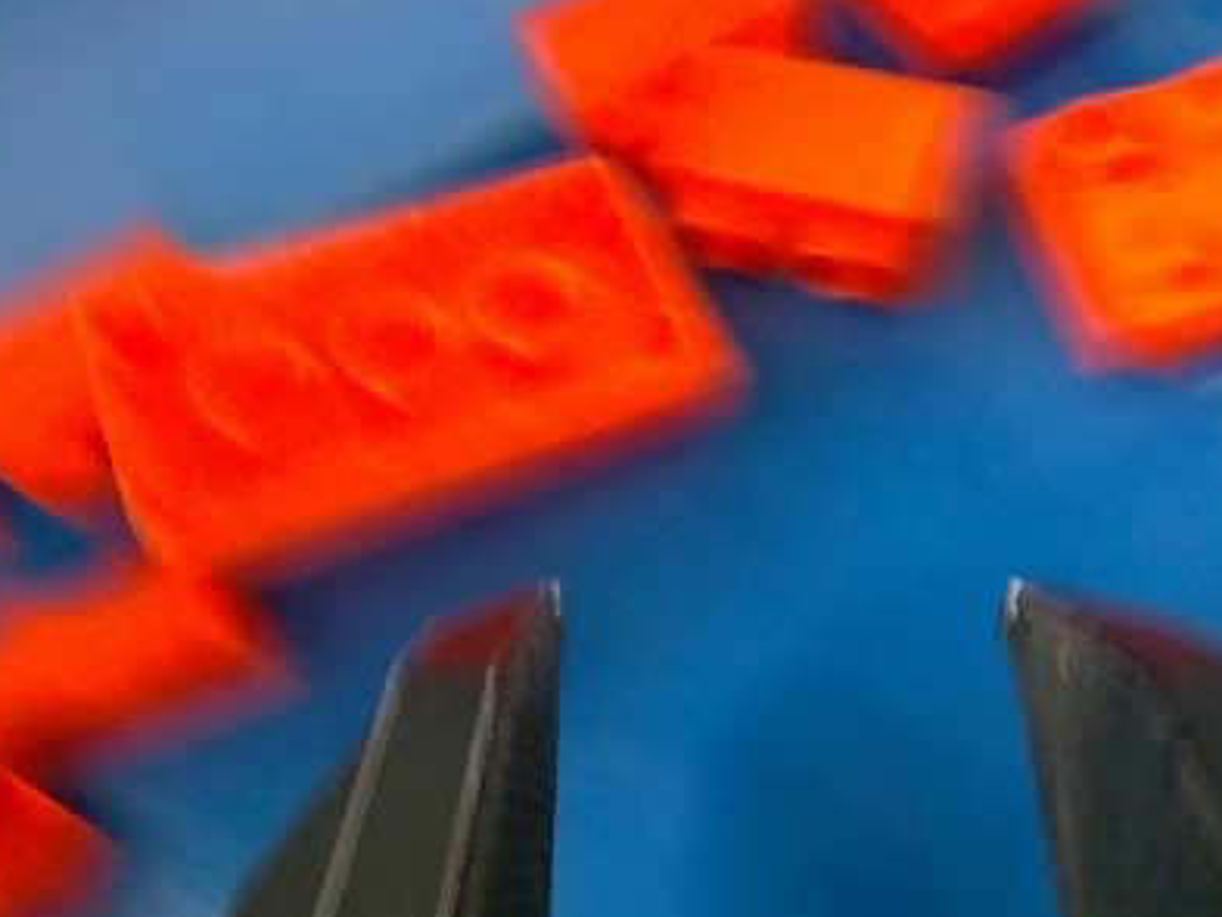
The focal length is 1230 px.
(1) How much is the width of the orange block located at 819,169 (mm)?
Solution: 25 millimeters
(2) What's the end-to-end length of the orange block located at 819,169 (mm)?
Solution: 41 millimeters
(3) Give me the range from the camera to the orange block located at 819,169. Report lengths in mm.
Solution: 140 millimeters
